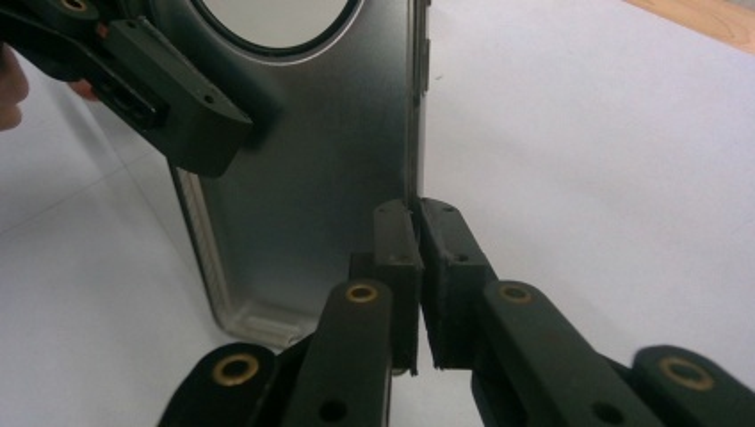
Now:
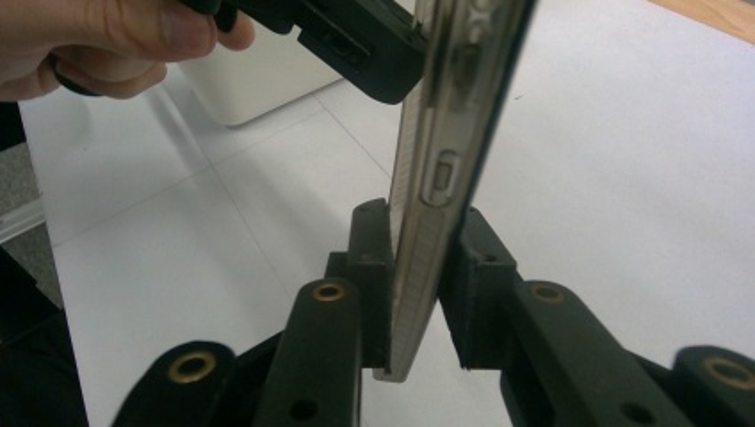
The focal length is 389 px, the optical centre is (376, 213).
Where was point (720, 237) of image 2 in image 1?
[622, 200]
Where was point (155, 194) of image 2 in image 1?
[65, 200]
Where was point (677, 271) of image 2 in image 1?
[583, 235]
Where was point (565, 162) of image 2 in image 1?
[480, 138]
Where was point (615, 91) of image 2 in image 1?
[530, 65]
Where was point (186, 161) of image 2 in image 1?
[97, 163]
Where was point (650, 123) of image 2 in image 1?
[562, 95]
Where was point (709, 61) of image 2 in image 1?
[617, 32]
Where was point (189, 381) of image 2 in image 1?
on the gripper
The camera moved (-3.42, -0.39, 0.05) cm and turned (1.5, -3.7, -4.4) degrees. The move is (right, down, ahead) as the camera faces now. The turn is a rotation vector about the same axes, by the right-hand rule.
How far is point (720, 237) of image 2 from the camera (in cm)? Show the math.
In image 1: (622, 200)
Lens distortion: small
Corrected for the turn = (622, 200) rotated by (-1.5, 3.7, 4.4) degrees = (659, 231)
Shift in x = 659 - 720 = -61 px
Pixels from centre = 659 - 376 = 283 px
Depth = (focal length · move right - pixels from centre · move ahead) / shift = (389 · (-3.42) - 283 · 0.05) / (-61) = (-1330.38 - 14.15) / (-61) = -1344.53 / (-61) = 22.0 cm
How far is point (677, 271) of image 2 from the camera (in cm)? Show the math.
In image 1: (583, 235)
Lens distortion: small
Corrected for the turn = (583, 235) rotated by (-1.5, 3.7, 4.4) degrees = (614, 264)
Shift in x = 614 - 677 = -63 px
Pixels from centre = 614 - 376 = 238 px
Depth = (focal length · move right - pixels from centre · move ahead) / shift = (389 · (-3.42) - 238 · 0.05) / (-63) = (-1330.38 - 11.9) / (-63) = -1342.28 / (-63) = 21.3 cm
